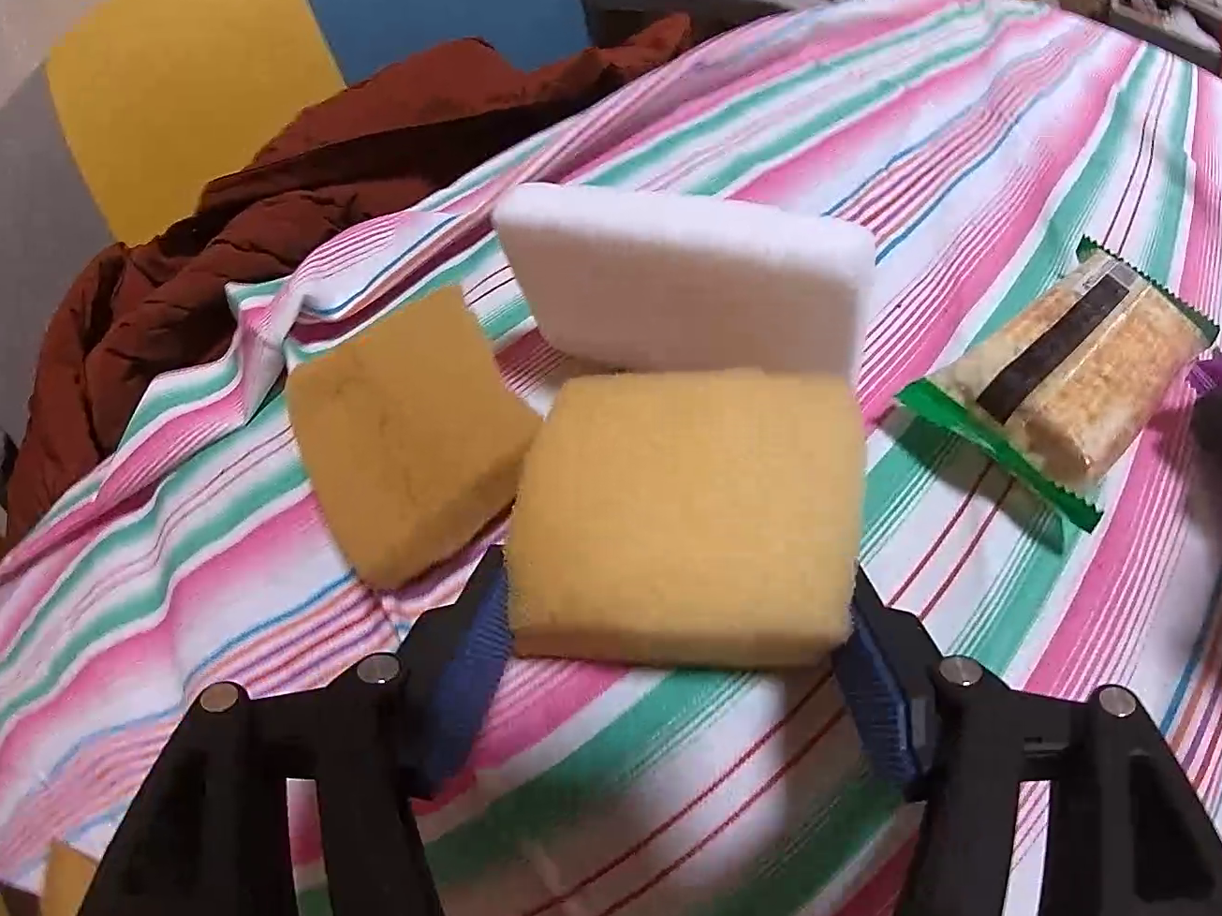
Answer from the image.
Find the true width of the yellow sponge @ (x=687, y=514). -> The yellow sponge @ (x=687, y=514): about 67 mm.
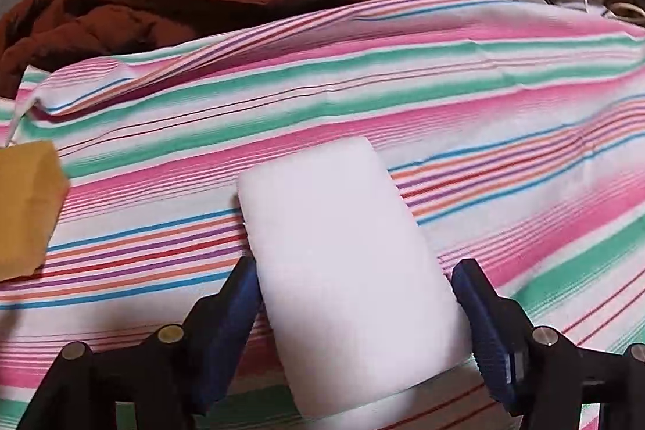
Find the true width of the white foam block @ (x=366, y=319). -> The white foam block @ (x=366, y=319): about 54 mm.
